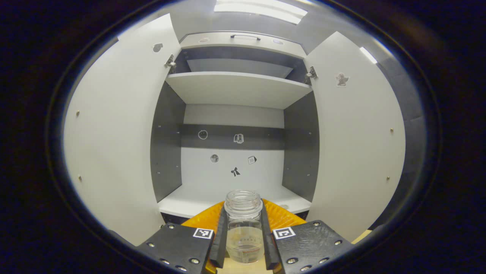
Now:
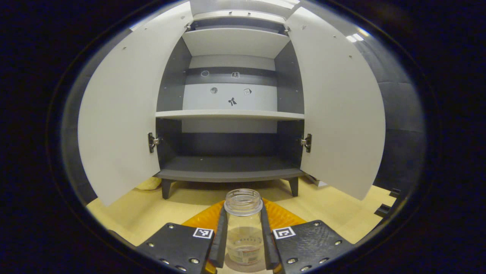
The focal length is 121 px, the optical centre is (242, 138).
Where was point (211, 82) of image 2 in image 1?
[210, 147]
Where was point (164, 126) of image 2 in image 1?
hidden
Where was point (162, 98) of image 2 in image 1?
[157, 185]
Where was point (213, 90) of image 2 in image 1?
[214, 157]
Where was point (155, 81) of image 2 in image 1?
[144, 181]
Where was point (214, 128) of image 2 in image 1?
hidden
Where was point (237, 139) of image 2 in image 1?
hidden
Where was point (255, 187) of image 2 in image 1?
hidden
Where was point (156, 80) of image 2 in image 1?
[145, 179]
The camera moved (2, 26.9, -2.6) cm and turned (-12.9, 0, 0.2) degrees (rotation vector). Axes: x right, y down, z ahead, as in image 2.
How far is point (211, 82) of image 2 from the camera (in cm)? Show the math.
Same point in image 1: (210, 147)
Lens distortion: too large to triangulate
Depth by eye ≈ 58.2 cm
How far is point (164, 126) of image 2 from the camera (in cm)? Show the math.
Same point in image 1: hidden, so can't triangulate
Depth by eye ≈ 37.4 cm
